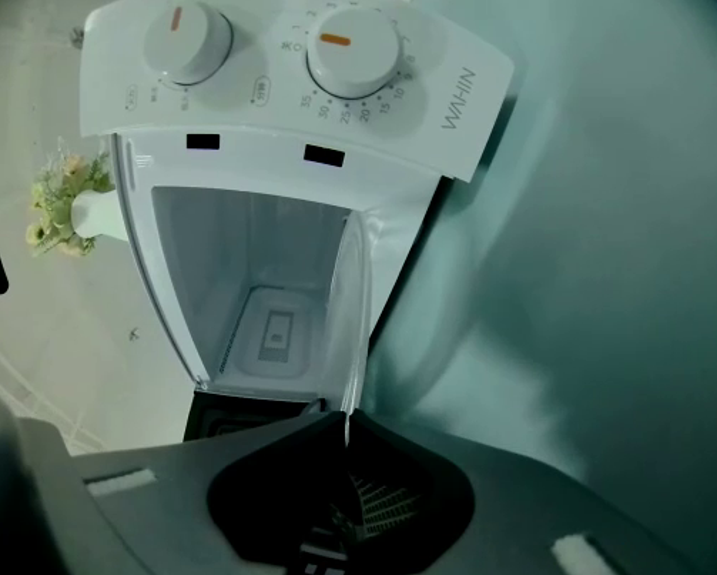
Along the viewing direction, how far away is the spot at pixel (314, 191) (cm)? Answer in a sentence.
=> Along the camera's viewing axis, the spot at pixel (314, 191) is 13.7 centimeters out.
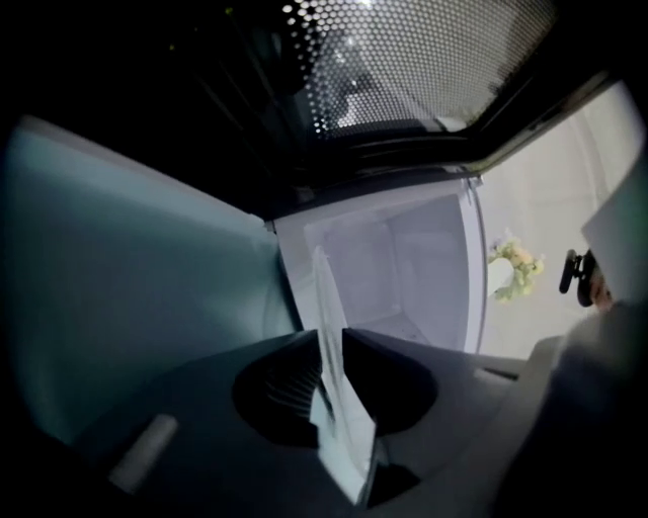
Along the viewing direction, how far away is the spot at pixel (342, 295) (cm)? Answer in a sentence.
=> Along the camera's viewing axis, the spot at pixel (342, 295) is 43.6 centimeters out.
